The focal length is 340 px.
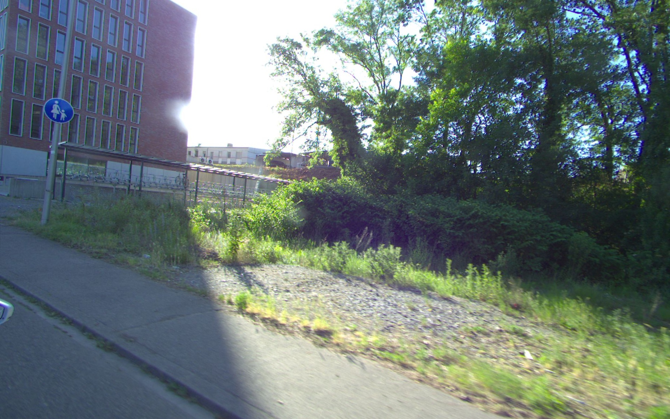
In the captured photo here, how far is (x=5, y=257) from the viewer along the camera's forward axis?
609 centimetres

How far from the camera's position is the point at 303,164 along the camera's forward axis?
163ft

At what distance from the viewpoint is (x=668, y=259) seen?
566 inches

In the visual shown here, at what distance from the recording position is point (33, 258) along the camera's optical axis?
6.28 meters

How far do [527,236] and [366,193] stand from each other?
435 inches

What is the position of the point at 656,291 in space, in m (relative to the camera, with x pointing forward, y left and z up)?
(14.06, -13.07, -2.86)

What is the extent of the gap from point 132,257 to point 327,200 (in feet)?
44.6

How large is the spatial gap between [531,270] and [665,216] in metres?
5.52

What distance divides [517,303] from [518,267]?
8.20 meters

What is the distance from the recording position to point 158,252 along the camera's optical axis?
7769mm

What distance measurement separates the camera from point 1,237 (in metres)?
7.84

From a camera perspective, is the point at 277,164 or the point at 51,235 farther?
the point at 277,164

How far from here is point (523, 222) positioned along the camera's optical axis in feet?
51.9

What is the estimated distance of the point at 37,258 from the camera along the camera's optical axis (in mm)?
6325

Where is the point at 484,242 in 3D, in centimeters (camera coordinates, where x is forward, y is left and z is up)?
(1592, -685, -103)

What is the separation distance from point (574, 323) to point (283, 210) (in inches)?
581

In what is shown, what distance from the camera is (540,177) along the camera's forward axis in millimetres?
18353

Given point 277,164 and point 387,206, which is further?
point 277,164

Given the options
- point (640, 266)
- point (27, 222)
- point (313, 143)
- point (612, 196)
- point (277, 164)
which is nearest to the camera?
point (27, 222)

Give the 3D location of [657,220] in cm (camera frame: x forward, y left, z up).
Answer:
(1496, -1396, -8)

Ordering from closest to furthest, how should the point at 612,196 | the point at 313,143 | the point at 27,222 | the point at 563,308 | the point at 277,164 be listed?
the point at 563,308 < the point at 27,222 < the point at 612,196 < the point at 313,143 < the point at 277,164

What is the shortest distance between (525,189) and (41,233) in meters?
20.6

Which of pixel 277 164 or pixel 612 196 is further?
pixel 277 164
